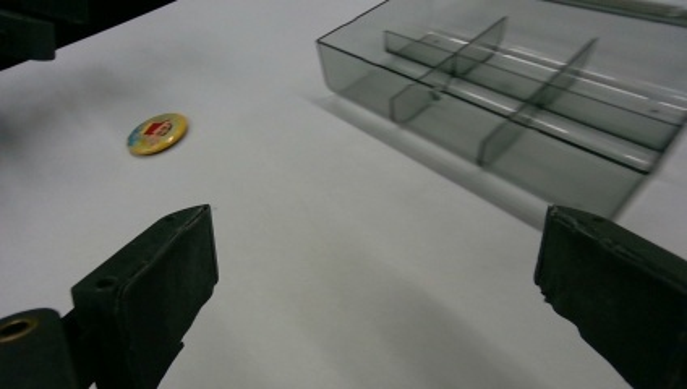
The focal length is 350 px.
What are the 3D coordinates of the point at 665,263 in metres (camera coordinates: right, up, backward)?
(0.058, -0.012, -0.063)

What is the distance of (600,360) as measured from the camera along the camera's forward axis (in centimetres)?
12.6

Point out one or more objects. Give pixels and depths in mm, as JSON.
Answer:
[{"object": "badge", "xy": [156, 132], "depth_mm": 247}]

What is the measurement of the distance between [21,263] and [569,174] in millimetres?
297

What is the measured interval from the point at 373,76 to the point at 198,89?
0.162 m

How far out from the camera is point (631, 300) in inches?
2.57

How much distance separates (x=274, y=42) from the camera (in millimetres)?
324

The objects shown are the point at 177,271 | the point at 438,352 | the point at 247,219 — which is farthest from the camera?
the point at 247,219

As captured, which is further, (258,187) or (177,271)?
(258,187)

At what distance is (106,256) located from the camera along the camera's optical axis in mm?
187

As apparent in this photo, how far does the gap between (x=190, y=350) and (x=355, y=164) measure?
0.125 m

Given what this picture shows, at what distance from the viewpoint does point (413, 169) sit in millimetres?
199

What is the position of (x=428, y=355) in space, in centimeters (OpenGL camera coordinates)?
(3.3, -6.2, -13.5)

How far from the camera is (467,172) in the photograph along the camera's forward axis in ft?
0.627

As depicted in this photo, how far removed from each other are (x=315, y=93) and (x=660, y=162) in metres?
0.207

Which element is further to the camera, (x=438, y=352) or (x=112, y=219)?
(x=112, y=219)

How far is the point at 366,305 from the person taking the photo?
0.151m

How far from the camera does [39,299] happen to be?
0.176 metres
